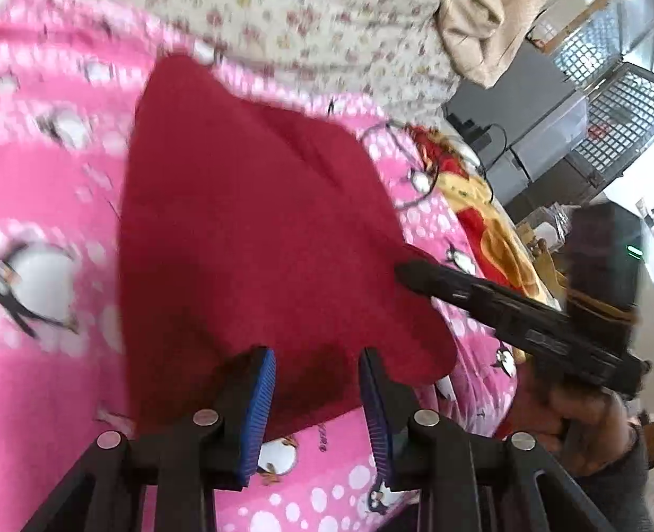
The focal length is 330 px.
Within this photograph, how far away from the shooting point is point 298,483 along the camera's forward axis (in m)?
0.146

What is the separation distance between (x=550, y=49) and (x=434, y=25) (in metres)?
1.148

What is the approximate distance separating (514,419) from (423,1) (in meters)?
0.750

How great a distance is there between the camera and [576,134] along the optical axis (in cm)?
96.8

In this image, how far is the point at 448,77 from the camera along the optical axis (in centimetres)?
68.4

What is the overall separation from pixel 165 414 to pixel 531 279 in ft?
1.578

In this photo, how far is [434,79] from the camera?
0.670 metres

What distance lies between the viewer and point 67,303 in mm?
111

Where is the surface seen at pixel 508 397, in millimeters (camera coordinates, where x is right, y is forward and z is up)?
(226, 335, -161)

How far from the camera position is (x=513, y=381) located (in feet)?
1.131

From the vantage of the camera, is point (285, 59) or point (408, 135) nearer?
point (285, 59)

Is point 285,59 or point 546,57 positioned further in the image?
point 546,57

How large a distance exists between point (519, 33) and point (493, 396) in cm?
93.1

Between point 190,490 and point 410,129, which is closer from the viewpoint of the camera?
point 190,490

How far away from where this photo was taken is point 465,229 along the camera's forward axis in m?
0.446

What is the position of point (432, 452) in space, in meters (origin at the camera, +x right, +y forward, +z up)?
(0.026, 0.066, -0.044)

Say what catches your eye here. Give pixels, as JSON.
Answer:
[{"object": "red garment", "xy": [243, 233]}, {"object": "pink penguin-print blanket", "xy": [0, 212]}]

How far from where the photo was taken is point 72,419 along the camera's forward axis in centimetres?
8.9
